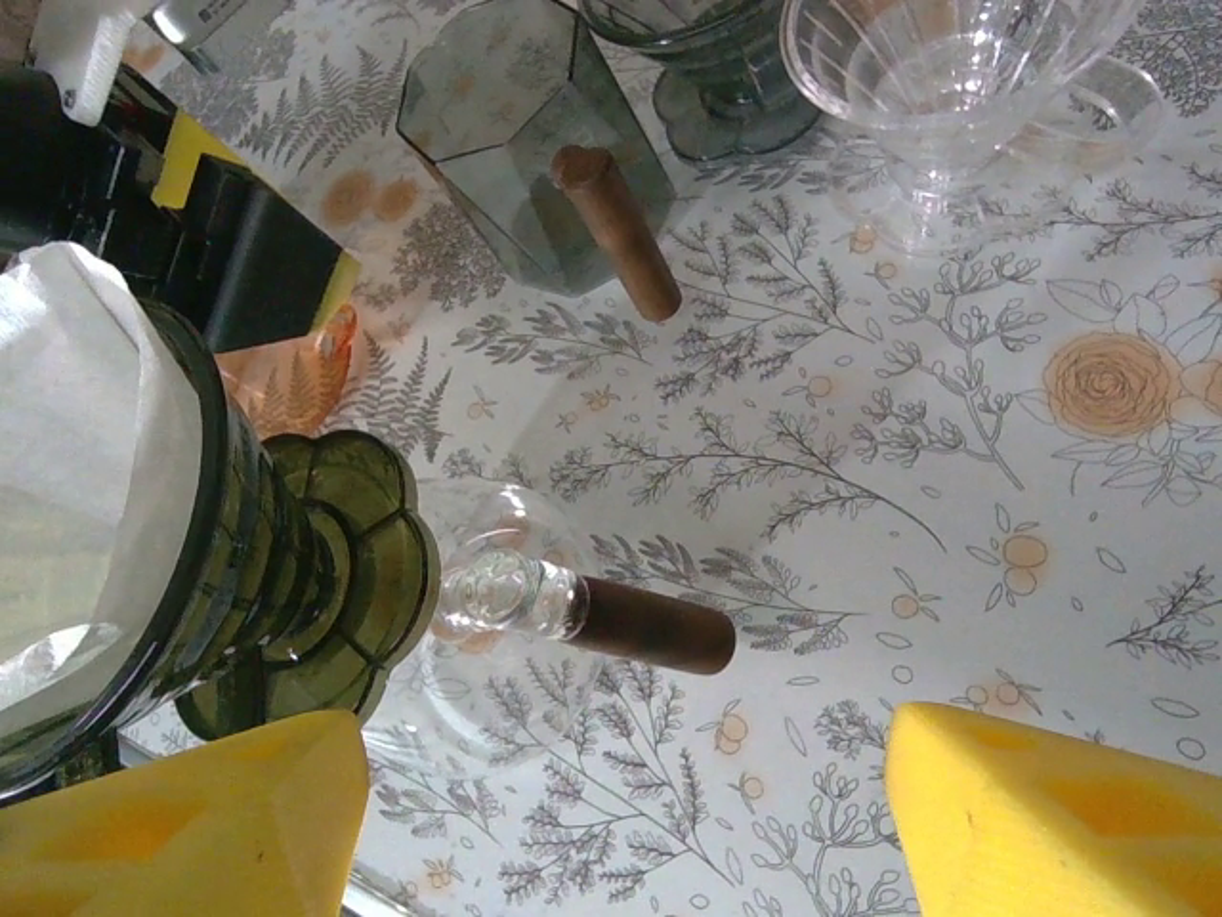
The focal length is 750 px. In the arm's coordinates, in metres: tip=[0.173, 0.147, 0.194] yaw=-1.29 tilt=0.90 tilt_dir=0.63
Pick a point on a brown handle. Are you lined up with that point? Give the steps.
Brown handle: pixel (650, 625)
Going straight down, the gripper lands at: (840, 752)
Error right in the image ~ -0.041 m
Error up in the image ~ 0.036 m
Image right, in the arm's axes = (cos(yaw), sin(yaw)) = (cos(-1.29), sin(-1.29)) = (0.277, -0.961)
Image up, in the arm's axes = (-sin(yaw), cos(yaw)) = (0.961, 0.277)
Move = error right * image right + error up * image up = -0.041 * (0.277, -0.961) + 0.036 * (0.961, 0.277) = (0.023, 0.049) m
New position = tip + move = (0.173, 0.147) + (0.023, 0.049) = (0.196, 0.196) m
Distance to move = sqrt(0.023**2 + 0.049**2) = 0.054 m
Lined up (within 0.02 m)? 0.054 >= 0.02, so no
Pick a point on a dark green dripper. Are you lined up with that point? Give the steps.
Dark green dripper: pixel (287, 574)
Going straight down, the gripper lands at: (840, 752)
Error right in the image ~ -0.094 m
Error up in the image ~ 0.039 m
Image right, in the arm's axes = (cos(yaw), sin(yaw)) = (cos(-1.29), sin(-1.29)) = (0.277, -0.961)
Image up, in the arm's axes = (-sin(yaw), cos(yaw)) = (0.961, 0.277)
Move = error right * image right + error up * image up = -0.094 * (0.277, -0.961) + 0.039 * (0.961, 0.277) = (0.011, 0.101) m
New position = tip + move = (0.173, 0.147) + (0.011, 0.101) = (0.184, 0.248) m
Distance to move = sqrt(0.011**2 + 0.101**2) = 0.102 m
Lined up (within 0.02 m)? 0.102 >= 0.02, so no
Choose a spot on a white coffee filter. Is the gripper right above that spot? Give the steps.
White coffee filter: pixel (77, 499)
Going straight down, the gripper lands at: (840, 752)
Error right in the image ~ -0.154 m
Error up in the image ~ 0.061 m
Image right, in the arm's axes = (cos(yaw), sin(yaw)) = (cos(-1.29), sin(-1.29)) = (0.277, -0.961)
Image up, in the arm's axes = (-sin(yaw), cos(yaw)) = (0.961, 0.277)
Move = error right * image right + error up * image up = -0.154 * (0.277, -0.961) + 0.061 * (0.961, 0.277) = (0.016, 0.165) m
New position = tip + move = (0.173, 0.147) + (0.016, 0.165) = (0.189, 0.312) m
Distance to move = sqrt(0.016**2 + 0.165**2) = 0.166 m
Lined up (within 0.02 m)? 0.166 >= 0.02, so no
